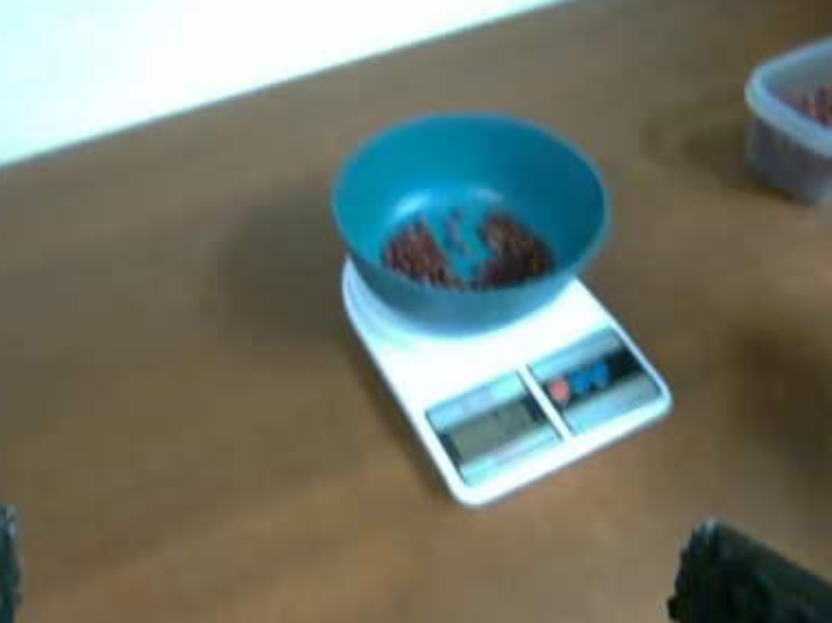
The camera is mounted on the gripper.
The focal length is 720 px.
The distance from the fingertips to the scale @ <521, 393> is 36.3 cm.
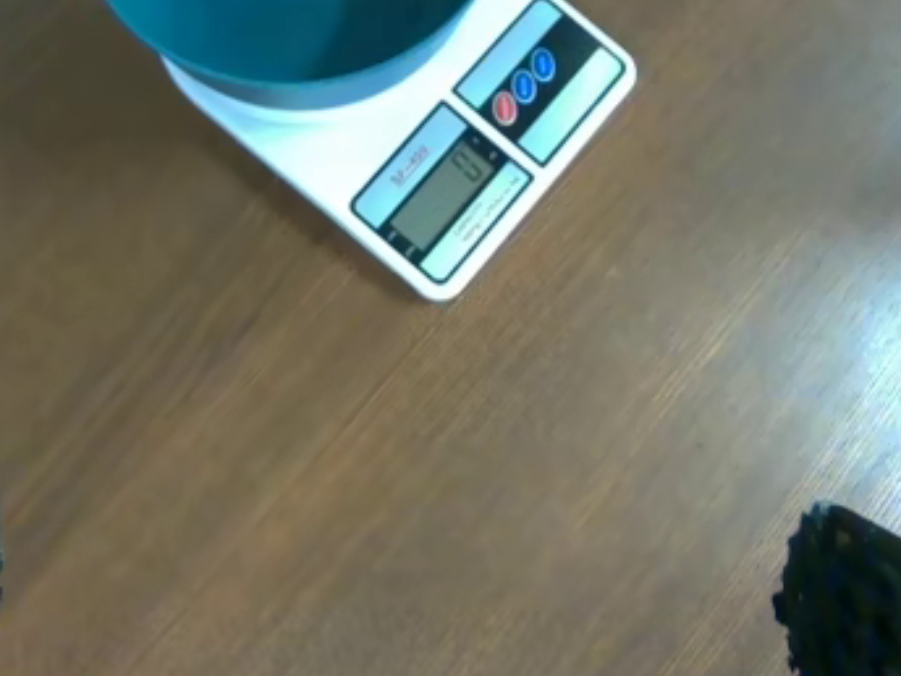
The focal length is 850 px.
The distance from the fingertips to the red button @ <504, 108> is 32.0 cm.
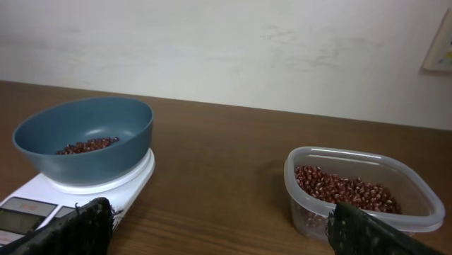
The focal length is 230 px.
The distance from the fingertips to the bowl @ <80, 120> is 36.8 cm.
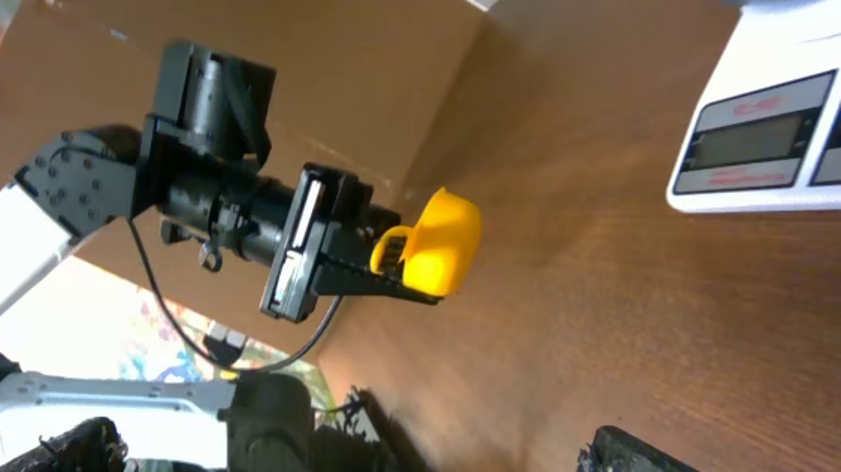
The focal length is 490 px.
The distance from the fingertips to the scale @ <759, 157> is 26.1 cm.
